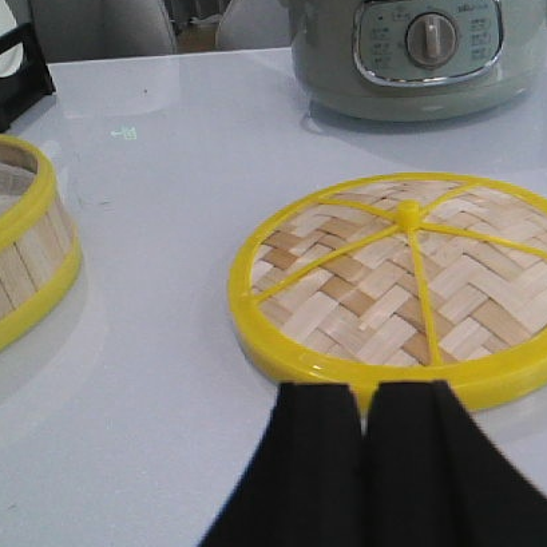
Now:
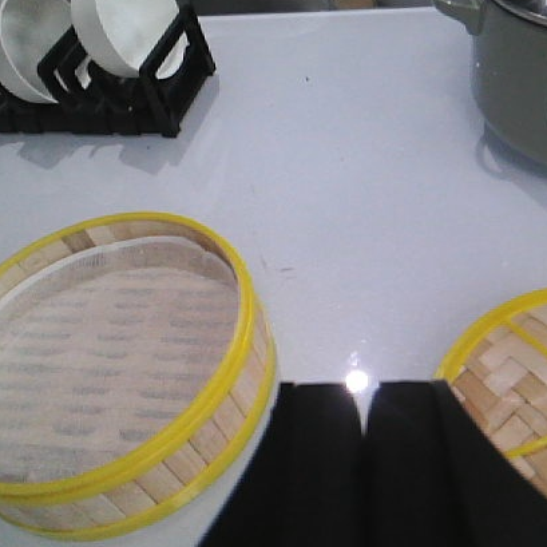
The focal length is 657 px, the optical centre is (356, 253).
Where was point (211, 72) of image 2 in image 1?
[50, 92]
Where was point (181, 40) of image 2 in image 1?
[17, 49]
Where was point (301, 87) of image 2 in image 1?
[140, 97]
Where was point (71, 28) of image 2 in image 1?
out of view
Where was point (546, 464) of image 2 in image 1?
[343, 266]
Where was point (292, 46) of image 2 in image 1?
[134, 75]
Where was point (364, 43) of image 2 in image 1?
[203, 70]
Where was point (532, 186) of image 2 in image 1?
[350, 137]
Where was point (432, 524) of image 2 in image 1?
on the gripper
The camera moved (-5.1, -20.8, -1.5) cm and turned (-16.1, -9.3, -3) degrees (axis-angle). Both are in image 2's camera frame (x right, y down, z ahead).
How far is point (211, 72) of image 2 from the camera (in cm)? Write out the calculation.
Match in image 1: (50, 92)
Lens distortion: small
Corrected for the turn = (50, 92) rotated by (16.1, 9.3, 3) degrees = (159, -121)
Parallax in y = -121 − 72 = -193 px
Pixels from centre = -121 − 253 = -374 px
Depth = (focal length × move down − pixels from centre × move ahead) / parallax = (657 × (-20.8) − (-374) × (-1.5)) / (-193) = (-13665.6 − 561) / (-193) = -14226.6 / (-193) = 73.7 cm
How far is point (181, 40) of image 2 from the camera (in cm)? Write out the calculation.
Match in image 1: (17, 49)
Lens distortion: small
Corrected for the turn = (17, 49) rotated by (16.1, 9.3, 3) degrees = (123, -172)
Parallax in y = -172 − 40 = -212 px
Pixels from centre = -172 − 253 = -425 px
Depth = (focal length × move down − pixels from centre × move ahead) / parallax = (657 × (-20.8) − (-425) × (-1.5)) / (-212) = (-13665.6 − 637.5) / (-212) = -14303.1 / (-212) = 67.5 cm
